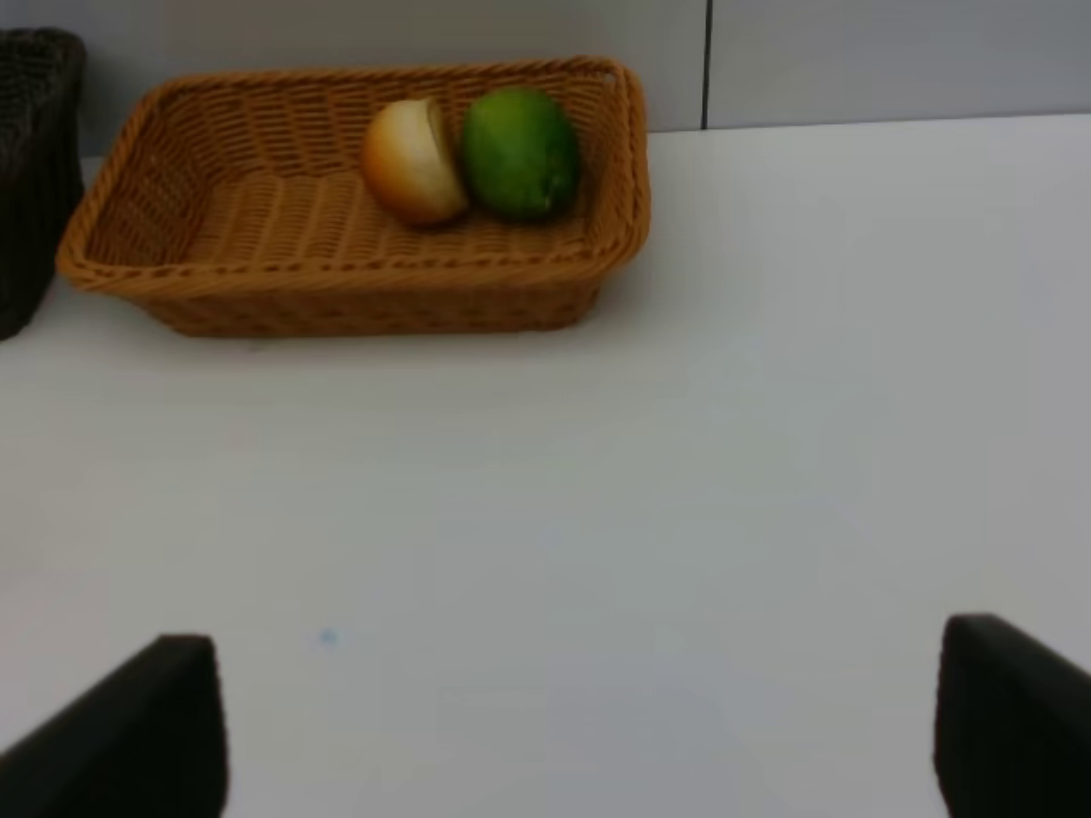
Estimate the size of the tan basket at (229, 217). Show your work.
Actual size ≈ 29.1 cm
Edges: (75, 215), (649, 189)
Size in pixels = √((649 − 75)² + (215 − 189)²) = 575 px
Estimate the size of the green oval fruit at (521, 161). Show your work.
Actual size ≈ 6.9 cm
Edges: (521, 89), (521, 218)
Size in pixels = 218 − 89 = 129 px
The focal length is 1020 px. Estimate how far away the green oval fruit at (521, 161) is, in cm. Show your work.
Distance from the camera = focal length × actual size ÷ size in pixels = 1020 × 6.9 ÷ 129 = 54.6 cm
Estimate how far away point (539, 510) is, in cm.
46.1
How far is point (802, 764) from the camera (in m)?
0.37
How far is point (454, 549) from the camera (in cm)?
45.1
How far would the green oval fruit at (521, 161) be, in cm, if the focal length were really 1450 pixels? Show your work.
Distance from the camera = focal length × actual size ÷ size in pixels = 1450 × 6.9 ÷ 129 = 77.6 cm
